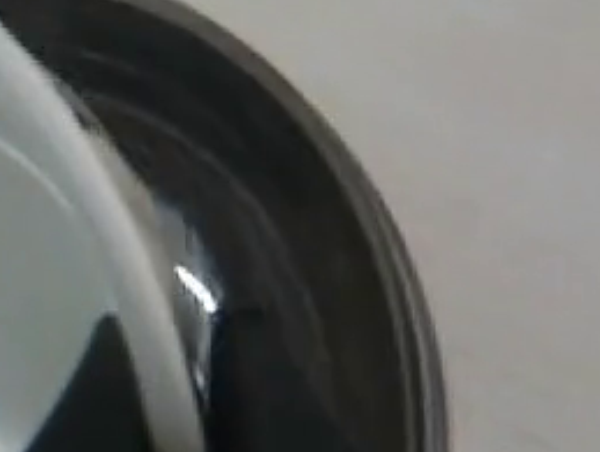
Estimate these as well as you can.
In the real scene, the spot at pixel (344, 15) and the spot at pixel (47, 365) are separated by 13.2 centimeters, point to point.
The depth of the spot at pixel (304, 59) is 25.1 centimeters.
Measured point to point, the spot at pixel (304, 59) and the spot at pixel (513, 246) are 6.0 centimeters apart.
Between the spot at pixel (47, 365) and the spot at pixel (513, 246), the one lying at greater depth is the spot at pixel (513, 246).
